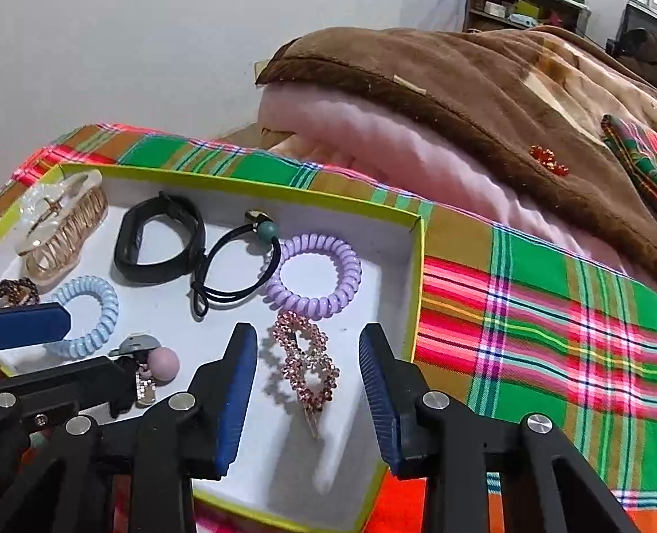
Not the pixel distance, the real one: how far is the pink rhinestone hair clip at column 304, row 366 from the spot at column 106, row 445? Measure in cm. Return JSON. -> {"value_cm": 10.1}
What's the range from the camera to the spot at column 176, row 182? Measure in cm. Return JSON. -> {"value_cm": 20.3}
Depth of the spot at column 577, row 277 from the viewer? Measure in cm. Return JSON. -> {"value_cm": 18.9}
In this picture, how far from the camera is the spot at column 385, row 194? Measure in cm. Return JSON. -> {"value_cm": 23.1}
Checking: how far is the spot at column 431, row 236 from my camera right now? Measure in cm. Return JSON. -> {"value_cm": 21.0}
